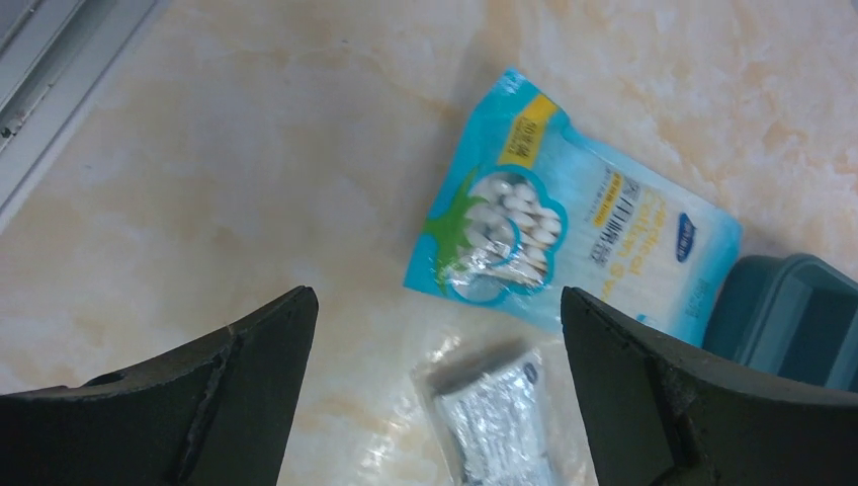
Measured left/right from the fingertips, the packet near (555, 217) sits 5.0cm right.
Measured along the approach axis, the fingertips are short of the packet near (555, 217) by 4.6cm.
